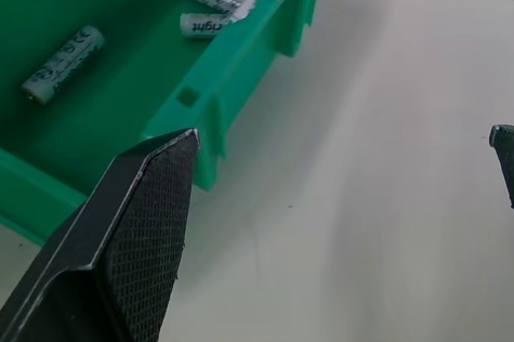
Guess the length of the silver battery @ 41,87. I need it in cm. No need to be exact. Leave out the unit.
5
At what distance from the camera does the silver battery @ 41,87 appear, in cm? No need to be exact. Leave out the unit.
21
